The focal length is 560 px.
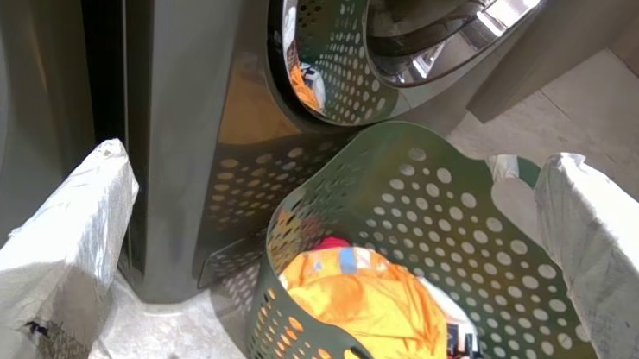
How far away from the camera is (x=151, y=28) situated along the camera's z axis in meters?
0.323

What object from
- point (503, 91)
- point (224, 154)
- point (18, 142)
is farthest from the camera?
point (503, 91)

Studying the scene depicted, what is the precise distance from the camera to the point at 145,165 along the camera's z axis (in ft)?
1.438

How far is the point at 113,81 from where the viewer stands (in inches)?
15.02

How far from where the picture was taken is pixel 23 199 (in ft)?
1.086

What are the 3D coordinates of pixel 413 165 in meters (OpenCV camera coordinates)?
(0.105, -0.016, 0.650)

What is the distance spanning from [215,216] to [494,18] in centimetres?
35.3

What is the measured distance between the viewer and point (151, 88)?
0.365 meters

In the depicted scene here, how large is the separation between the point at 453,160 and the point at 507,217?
0.270ft

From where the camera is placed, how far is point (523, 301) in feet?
2.146

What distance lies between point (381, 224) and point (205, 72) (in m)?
0.415

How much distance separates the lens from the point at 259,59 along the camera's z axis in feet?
1.241

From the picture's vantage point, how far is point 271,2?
1.119 ft

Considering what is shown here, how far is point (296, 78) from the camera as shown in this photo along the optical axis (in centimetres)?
41.6

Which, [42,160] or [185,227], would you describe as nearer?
[42,160]

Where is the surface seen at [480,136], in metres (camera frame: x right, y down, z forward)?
(0.296, -0.079, 1.068)

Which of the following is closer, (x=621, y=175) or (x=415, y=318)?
(x=415, y=318)

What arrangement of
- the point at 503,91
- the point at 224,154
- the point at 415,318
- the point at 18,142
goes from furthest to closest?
the point at 503,91
the point at 415,318
the point at 224,154
the point at 18,142

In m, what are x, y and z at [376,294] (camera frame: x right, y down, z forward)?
(0.067, 0.138, 0.674)

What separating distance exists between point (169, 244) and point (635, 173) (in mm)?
908

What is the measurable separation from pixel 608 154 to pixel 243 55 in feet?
3.122

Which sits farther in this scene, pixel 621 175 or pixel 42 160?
pixel 621 175

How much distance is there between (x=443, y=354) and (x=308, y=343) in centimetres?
26.2
